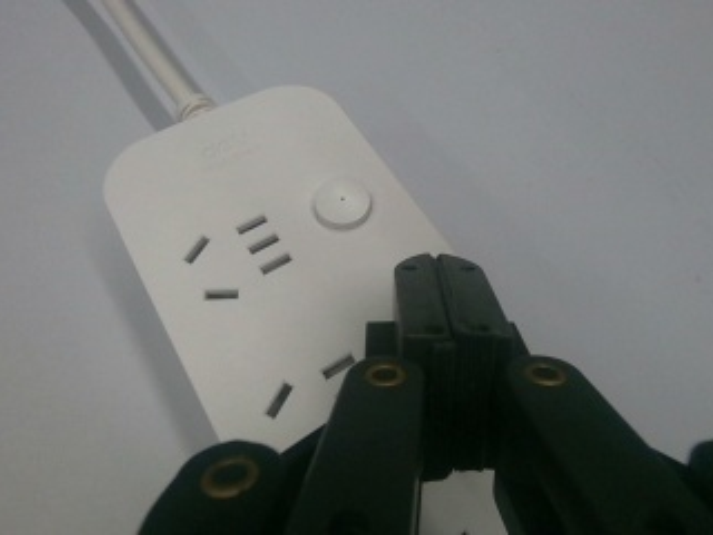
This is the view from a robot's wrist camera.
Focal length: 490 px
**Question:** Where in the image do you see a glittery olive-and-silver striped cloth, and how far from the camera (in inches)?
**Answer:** I don't see any glittery olive-and-silver striped cloth in this image.

**Question:** Depth estimate for pixel (495, 413), please. (in inches) Answer in a sentence.
**Answer:** From the lens, pixel (495, 413) is about 2.8 inches away.

**Question:** Camera-to-pixel (270, 139) range (inches)? Answer in a sentence.
**Answer:** The distance from the camera to pixel (270, 139) comes out to 5.3 inches.

